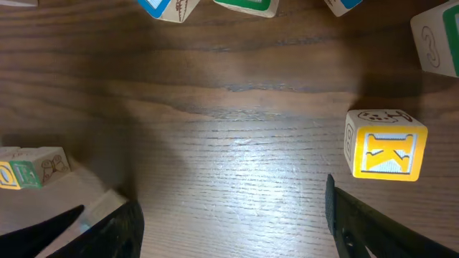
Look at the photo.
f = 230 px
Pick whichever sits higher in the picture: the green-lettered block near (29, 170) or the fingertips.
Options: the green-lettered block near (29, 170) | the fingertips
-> the green-lettered block near (29, 170)
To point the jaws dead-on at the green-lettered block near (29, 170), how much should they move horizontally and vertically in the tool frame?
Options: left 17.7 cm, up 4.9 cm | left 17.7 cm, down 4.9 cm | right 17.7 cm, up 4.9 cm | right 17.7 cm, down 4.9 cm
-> left 17.7 cm, down 4.9 cm
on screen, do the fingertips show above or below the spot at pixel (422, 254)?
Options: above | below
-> above
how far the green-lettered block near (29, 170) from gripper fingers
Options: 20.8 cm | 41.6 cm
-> 20.8 cm
